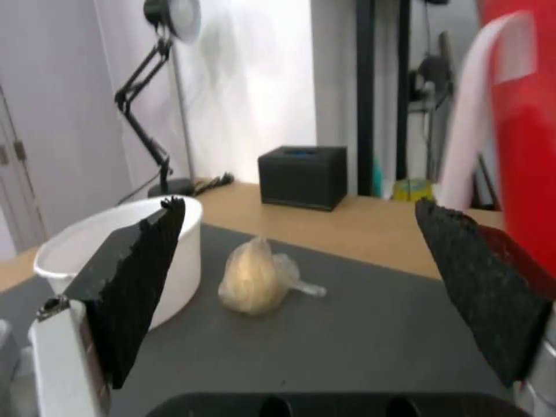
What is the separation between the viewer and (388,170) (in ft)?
4.39

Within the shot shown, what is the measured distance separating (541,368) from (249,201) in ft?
2.40

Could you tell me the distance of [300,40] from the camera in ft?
2.39

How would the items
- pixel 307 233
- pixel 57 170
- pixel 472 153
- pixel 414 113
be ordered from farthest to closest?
pixel 414 113 → pixel 57 170 → pixel 307 233 → pixel 472 153

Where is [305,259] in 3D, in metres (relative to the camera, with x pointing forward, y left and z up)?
(0.512, -0.047, -0.068)

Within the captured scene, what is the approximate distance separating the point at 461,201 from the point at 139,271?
6.98 inches

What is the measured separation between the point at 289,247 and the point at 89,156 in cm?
97.7

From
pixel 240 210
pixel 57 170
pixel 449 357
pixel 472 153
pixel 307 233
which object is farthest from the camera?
pixel 57 170

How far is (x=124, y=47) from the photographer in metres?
1.09

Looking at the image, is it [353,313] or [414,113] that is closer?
[353,313]

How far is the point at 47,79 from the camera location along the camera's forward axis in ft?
3.22

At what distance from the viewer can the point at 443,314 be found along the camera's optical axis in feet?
1.19

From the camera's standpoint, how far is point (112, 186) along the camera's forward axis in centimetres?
120.2

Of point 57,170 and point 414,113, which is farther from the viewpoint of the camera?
point 414,113

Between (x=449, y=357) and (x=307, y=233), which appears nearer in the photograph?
(x=449, y=357)

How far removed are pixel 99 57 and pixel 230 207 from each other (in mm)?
840

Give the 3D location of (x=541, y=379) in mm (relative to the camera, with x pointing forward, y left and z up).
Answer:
(73, -68, -33)

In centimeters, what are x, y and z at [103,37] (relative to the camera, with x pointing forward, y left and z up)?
(114.3, 71.5, 52.5)

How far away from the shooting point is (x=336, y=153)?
2.215ft

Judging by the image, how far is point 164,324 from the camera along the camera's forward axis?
42.0 cm

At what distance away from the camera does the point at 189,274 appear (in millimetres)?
425

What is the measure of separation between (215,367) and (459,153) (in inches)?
12.26
